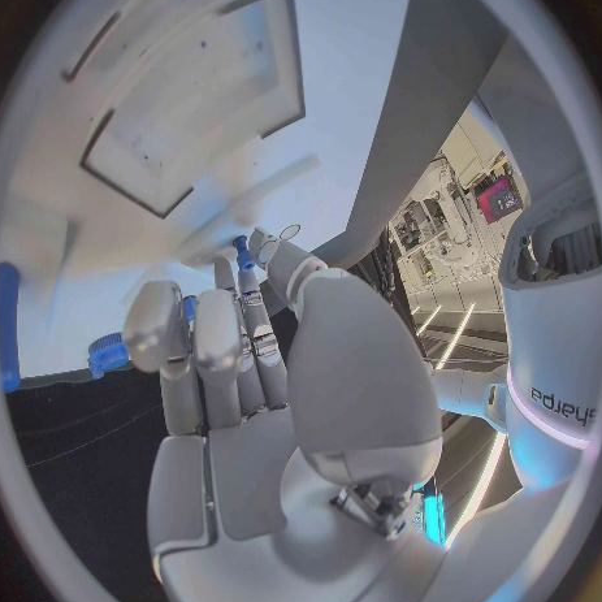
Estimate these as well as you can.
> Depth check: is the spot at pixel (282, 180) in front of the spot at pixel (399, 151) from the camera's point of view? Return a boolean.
True
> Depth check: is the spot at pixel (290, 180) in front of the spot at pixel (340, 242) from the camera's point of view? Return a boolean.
True
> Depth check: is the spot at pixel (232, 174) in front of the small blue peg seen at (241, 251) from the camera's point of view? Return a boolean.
True
